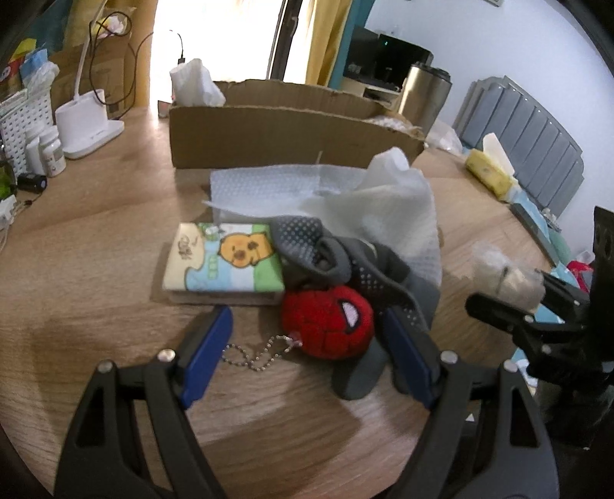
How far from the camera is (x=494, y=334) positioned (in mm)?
145

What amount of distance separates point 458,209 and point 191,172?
0.320 meters

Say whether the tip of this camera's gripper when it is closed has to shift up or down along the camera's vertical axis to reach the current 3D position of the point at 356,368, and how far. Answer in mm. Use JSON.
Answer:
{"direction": "down", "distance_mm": 29}

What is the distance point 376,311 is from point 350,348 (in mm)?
29

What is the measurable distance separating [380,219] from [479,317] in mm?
98

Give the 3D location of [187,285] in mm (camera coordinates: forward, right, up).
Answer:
(104, -58, -18)

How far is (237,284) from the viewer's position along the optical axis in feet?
0.363

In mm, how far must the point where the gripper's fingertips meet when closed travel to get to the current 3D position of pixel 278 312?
15

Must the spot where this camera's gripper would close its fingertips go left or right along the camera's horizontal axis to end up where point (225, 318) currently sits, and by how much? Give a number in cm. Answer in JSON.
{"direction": "left", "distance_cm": 3.7}

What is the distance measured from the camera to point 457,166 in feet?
1.264

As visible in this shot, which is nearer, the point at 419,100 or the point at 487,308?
the point at 487,308

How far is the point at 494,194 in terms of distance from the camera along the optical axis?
35.3 cm

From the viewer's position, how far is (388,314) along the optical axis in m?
0.106

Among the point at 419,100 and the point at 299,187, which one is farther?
the point at 419,100

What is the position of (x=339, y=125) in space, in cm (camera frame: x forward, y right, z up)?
(18.4, 3.0, 10.7)

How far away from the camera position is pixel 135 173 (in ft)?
0.604

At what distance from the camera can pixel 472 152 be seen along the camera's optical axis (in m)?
0.368

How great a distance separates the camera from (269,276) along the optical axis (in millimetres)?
117

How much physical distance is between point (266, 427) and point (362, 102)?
1.188 ft

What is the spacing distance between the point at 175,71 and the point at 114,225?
0.135m

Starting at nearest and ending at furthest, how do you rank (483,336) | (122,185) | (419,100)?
1. (483,336)
2. (122,185)
3. (419,100)

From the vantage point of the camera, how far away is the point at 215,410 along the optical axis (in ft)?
0.285

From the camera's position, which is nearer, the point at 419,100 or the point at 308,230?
the point at 308,230

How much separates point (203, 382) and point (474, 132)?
2.334 meters

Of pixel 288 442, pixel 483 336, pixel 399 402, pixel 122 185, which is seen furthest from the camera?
pixel 122 185

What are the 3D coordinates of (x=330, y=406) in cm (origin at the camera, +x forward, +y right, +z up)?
(10.0, 1.3, -8.1)

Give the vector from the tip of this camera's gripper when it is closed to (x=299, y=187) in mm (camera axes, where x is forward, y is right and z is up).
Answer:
(60, -5, 85)
